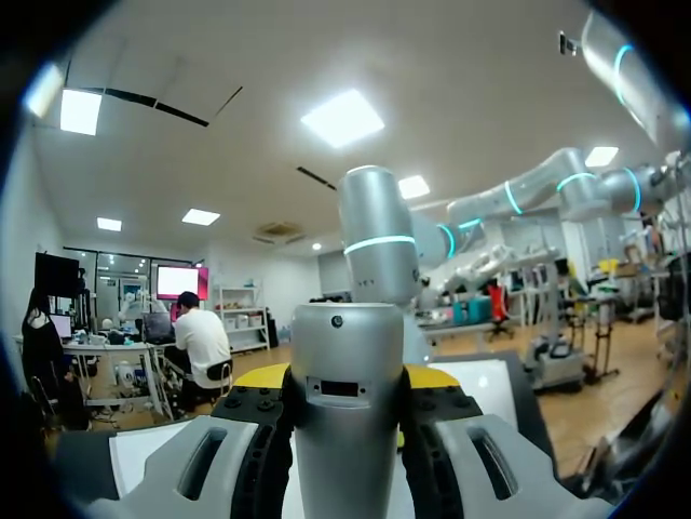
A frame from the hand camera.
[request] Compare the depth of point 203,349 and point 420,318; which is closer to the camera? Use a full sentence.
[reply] Between point 420,318 and point 203,349, the nearer to the camera turns out to be point 203,349.
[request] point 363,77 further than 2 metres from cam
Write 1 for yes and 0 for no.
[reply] 0
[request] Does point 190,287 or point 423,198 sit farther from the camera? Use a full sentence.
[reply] Depth comparison of point 190,287 and point 423,198: the farther is point 423,198.
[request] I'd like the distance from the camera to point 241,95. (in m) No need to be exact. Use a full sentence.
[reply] Looking through the camera, point 241,95 is about 1.3 metres away.
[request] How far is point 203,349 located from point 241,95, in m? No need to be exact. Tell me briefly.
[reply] Straight-line distance, point 203,349 to point 241,95: 2.0 metres.
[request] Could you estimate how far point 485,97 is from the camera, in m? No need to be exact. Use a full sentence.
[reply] The range from the camera to point 485,97 is 1.4 metres.
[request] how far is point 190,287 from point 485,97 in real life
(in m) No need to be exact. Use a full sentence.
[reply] distance from point 485,97 to point 190,287 is roughly 3.5 metres
